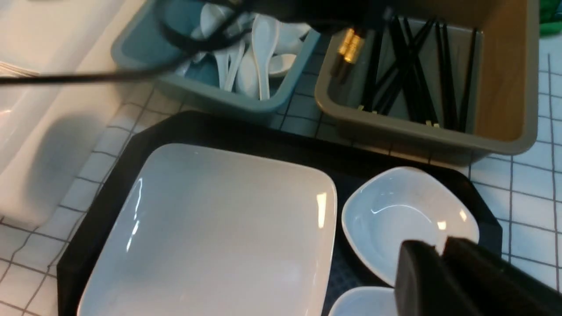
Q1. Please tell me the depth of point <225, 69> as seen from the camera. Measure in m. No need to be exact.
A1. 0.55 meters

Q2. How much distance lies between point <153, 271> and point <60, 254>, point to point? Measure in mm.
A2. 115 millimeters

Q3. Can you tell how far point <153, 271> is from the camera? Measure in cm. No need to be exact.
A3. 43 centimeters

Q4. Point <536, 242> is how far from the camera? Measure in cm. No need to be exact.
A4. 44 centimeters

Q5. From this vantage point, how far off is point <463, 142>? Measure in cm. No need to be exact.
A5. 40 centimeters

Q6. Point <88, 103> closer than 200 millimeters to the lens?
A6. nope

